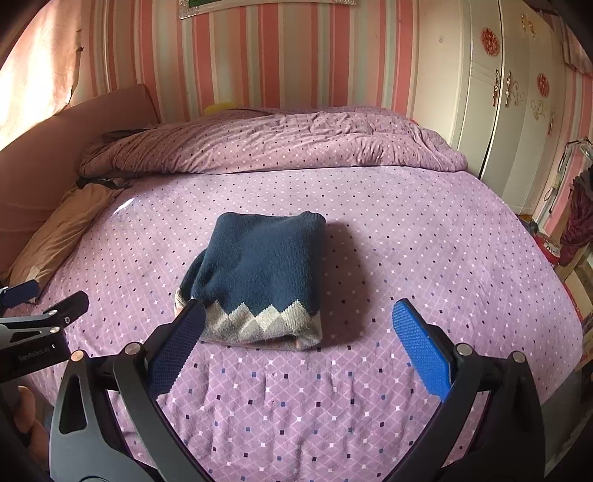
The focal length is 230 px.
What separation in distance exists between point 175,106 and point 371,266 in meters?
1.932

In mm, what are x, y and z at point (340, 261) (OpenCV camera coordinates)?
(99, 56, 517)

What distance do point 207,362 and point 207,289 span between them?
12.9 centimetres

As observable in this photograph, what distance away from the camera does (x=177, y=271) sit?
0.487 metres

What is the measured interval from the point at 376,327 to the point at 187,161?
35.56 inches

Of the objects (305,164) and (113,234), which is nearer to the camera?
(113,234)

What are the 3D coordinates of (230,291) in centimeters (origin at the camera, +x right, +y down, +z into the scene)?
(-11.0, 9.0, 36.2)

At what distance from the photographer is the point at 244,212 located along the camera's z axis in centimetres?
67.2

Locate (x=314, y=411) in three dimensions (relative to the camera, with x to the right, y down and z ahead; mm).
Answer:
(26, 260, 268)

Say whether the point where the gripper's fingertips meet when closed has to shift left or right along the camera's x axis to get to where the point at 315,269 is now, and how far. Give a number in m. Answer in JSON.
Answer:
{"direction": "right", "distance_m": 0.031}

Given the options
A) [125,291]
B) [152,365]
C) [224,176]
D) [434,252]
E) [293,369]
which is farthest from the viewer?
[224,176]

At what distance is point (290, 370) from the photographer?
32.1 cm

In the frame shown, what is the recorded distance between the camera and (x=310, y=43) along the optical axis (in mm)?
1232

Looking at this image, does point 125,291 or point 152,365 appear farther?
point 125,291

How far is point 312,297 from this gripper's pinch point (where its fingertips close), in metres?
0.228

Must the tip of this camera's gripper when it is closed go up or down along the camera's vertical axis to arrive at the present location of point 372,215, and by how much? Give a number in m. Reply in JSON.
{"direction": "up", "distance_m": 0.099}

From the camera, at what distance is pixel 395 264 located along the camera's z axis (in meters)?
0.503

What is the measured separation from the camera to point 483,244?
0.533m

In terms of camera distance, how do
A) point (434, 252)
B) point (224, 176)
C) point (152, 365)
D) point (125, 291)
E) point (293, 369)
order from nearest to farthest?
point (152, 365)
point (293, 369)
point (125, 291)
point (434, 252)
point (224, 176)

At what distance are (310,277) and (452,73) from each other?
1533 mm

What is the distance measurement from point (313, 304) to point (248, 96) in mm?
1713

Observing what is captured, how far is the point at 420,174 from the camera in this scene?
874mm

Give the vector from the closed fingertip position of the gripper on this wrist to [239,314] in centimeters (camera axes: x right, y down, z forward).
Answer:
(-9.0, 8.4, 20.7)

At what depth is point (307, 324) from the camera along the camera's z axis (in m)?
0.310

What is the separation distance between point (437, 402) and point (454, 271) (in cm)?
33.3

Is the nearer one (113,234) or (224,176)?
(113,234)

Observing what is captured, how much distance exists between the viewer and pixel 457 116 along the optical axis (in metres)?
1.011
